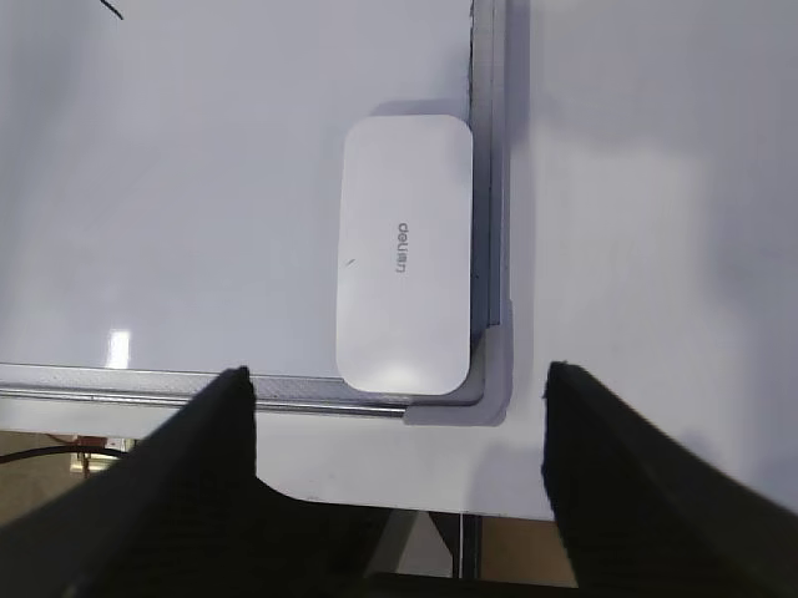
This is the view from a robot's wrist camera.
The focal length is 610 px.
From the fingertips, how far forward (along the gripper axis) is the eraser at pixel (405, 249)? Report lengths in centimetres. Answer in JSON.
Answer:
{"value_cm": 16.2}
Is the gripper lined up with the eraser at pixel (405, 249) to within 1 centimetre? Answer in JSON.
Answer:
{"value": false}
